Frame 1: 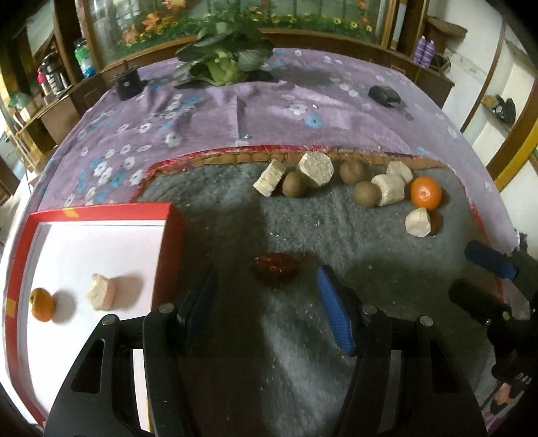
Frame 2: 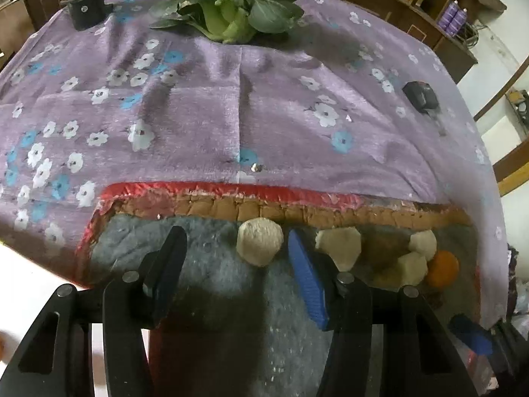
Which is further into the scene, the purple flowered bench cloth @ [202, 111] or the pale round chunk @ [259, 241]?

purple flowered bench cloth

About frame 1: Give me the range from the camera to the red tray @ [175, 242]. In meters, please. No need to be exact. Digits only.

0.13

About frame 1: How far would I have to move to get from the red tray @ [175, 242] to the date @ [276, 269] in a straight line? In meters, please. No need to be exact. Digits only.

0.07

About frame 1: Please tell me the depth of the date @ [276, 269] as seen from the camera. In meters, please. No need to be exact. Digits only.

0.13

